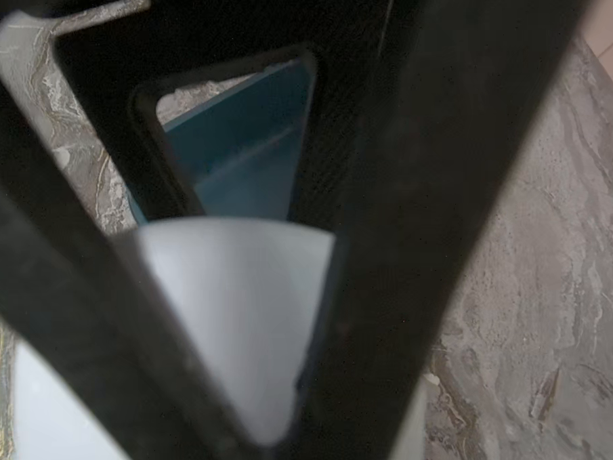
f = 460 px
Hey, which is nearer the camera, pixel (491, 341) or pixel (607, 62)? Pixel (491, 341)
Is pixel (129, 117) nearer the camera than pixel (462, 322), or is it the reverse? Pixel (129, 117)
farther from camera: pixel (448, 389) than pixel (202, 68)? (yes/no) Yes
